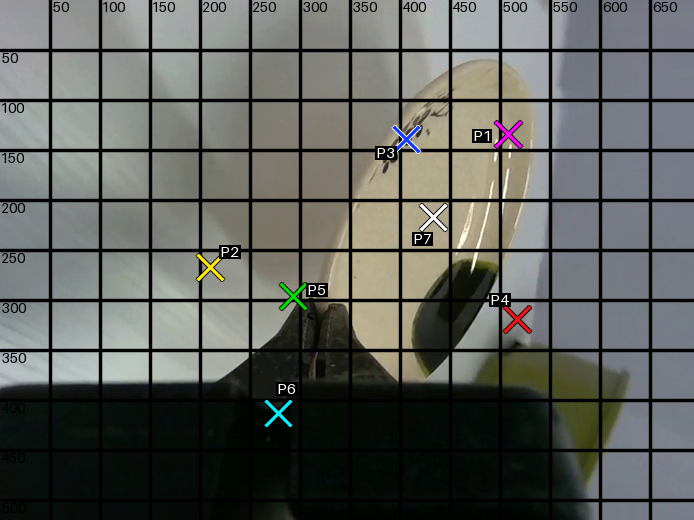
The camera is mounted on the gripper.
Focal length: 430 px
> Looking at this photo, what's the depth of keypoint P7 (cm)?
In camera coordinates, keypoint P7 has a depth of 19.8 cm.
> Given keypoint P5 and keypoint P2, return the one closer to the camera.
Between keypoint P5 and keypoint P2, the one closer to the camera is keypoint P2.
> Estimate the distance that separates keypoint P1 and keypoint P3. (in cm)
Keypoint P1 and keypoint P3 are 7.1 cm apart.
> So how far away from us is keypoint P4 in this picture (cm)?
Keypoint P4 appears at a camera distance of 69.0 cm.
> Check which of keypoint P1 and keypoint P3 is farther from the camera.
Of keypoint P1 and keypoint P3, the camera is farther from keypoint P1.
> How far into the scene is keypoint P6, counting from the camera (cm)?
The distance from the camera to keypoint P6 is 4.8 cm.
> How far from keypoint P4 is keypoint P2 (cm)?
In the real scene, keypoint P2 and keypoint P4 are separated by 62.4 cm, point to point.
